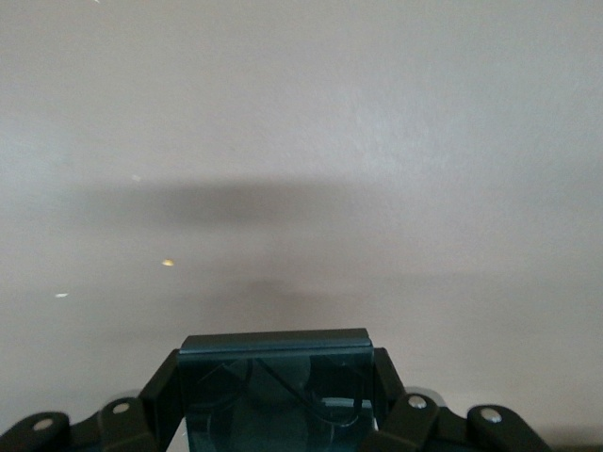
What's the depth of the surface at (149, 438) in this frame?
3.5 inches
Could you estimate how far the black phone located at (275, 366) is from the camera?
5.0 inches
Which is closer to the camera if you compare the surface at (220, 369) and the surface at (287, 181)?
the surface at (220, 369)
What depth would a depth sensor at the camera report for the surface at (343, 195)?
9.6 inches
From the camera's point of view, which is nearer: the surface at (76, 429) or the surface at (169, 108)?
the surface at (76, 429)
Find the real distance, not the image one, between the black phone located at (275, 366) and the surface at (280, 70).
7.2 inches
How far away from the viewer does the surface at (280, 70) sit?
9.2 inches
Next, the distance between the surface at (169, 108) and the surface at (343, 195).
5.1 inches
